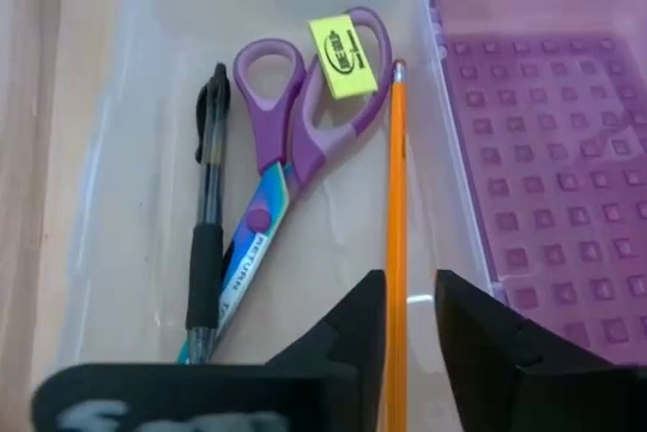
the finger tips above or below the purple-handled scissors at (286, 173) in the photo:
Below
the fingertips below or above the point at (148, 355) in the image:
Above
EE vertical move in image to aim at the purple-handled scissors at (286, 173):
Up
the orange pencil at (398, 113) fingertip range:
9.1 centimetres
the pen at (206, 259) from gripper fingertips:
7.9 centimetres
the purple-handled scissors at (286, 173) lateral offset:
Left by 4.6 centimetres
